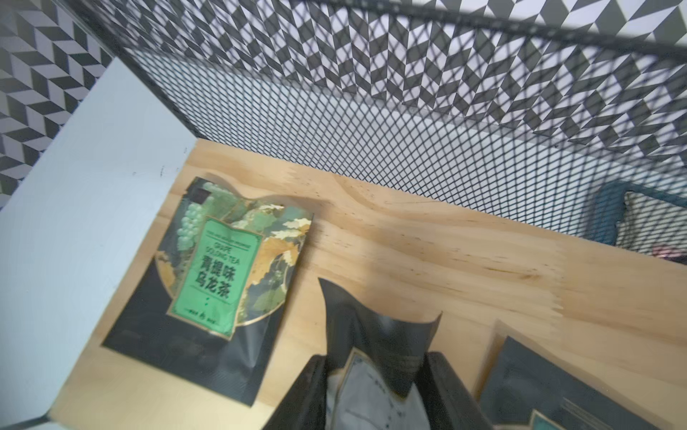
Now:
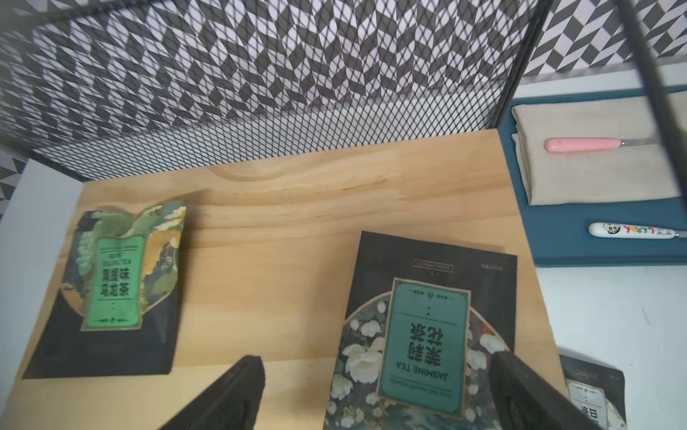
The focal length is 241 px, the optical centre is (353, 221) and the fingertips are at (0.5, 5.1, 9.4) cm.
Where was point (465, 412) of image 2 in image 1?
out of view
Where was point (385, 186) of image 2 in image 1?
[537, 284]
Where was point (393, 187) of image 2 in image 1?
[546, 290]
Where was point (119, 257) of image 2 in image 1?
[227, 251]
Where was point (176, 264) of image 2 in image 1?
[286, 285]
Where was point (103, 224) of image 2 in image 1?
[214, 202]
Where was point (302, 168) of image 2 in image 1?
[441, 220]
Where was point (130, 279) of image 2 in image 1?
[234, 282]
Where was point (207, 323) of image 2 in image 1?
[300, 361]
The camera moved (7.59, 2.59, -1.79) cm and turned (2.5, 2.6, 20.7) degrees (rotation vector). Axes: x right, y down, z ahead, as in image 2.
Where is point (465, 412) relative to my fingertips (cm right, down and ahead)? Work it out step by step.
In image 1: out of view, so can't triangulate
Depth: about 10.0 cm
Right of the camera: about 4.6 cm
Down from the camera: about 7.4 cm
Offset = (right, down, depth) - fingertips = (4.6, 7.4, 10.0) - (0.5, 5.1, 9.4) = (4.1, 2.3, 0.6) cm
Between the fingers? no
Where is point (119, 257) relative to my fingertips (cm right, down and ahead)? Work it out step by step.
In image 1: (227, 251)
Lens distortion: small
With the camera's turn undone = (227, 251) rotated by (-2.5, -2.6, -20.7) degrees = (233, 309)
Parallax in x = 233 - 119 = 114 px
Pixels from centre = 233 - 353 = -120 px
Depth = (focal length * move right - pixels from centre * move ahead) / parallax = (241 * 7.59 - (-120) * (-1.79)) / 114 = (1829.19 - 214.8) / 114 = 1614.39 / 114 = 14.2 cm
Right of the camera: about -13.9 cm
Down from the camera: about 1.9 cm
Offset = (right, down, depth) - fingertips = (-13.9, 1.9, 14.2) - (0.5, 5.1, 9.4) = (-14.4, -3.2, 4.8) cm
Between the fingers? no
